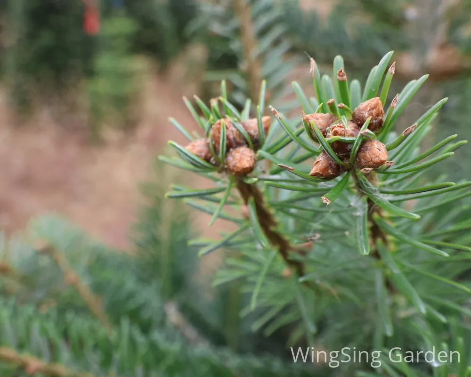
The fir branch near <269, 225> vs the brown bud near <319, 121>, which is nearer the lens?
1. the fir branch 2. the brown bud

2.

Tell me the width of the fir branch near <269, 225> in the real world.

4 millimeters

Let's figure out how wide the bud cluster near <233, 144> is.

17 millimeters

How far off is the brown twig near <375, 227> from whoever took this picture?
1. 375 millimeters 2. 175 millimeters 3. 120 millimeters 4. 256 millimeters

3.

